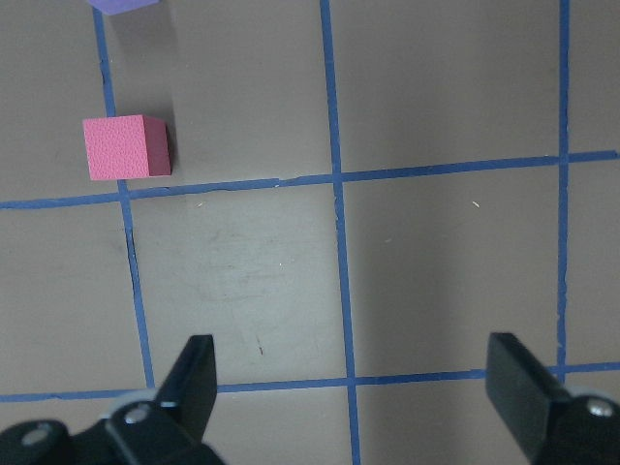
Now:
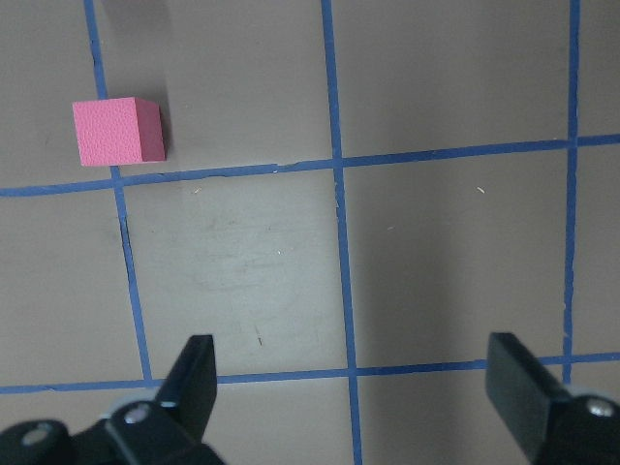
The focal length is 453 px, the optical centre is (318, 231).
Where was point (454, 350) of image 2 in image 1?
[451, 360]
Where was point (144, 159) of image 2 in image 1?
[151, 173]
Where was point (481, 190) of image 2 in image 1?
[476, 204]
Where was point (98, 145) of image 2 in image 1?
[106, 160]
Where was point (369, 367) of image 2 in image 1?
[368, 376]
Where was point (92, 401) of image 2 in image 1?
[96, 409]
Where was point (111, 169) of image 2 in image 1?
[118, 182]
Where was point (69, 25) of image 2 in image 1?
[79, 45]
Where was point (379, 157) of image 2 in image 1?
[377, 172]
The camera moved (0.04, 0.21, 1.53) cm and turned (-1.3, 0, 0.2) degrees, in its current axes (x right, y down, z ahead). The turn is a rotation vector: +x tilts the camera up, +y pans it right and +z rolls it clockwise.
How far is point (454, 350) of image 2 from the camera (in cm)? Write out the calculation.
Match in image 1: (451, 360)
Lens distortion: small
With the camera's turn undone = (451, 360) rotated by (1.3, 0, -0.2) degrees = (451, 348)
Parallax in x = 451 - 454 = -3 px, too small to triangulate
Estimated depth: about 50.8 cm
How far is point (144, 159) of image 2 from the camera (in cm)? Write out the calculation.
Match in image 1: (151, 173)
Lens distortion: small
With the camera's turn undone = (151, 173) rotated by (1.3, 0, -0.2) degrees = (150, 163)
Parallax in x = 150 - 144 = 6 px, too small to triangulate
Estimated depth: about 43.4 cm
